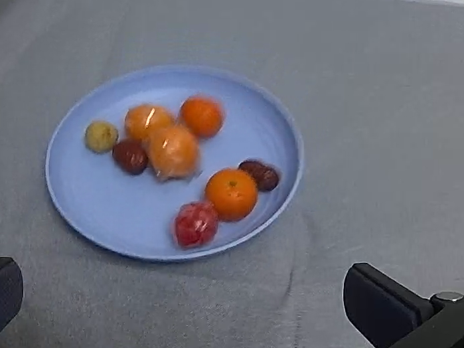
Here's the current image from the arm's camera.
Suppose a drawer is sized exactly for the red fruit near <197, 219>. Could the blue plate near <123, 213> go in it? No.
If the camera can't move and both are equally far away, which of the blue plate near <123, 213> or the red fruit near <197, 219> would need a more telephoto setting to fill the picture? The red fruit.
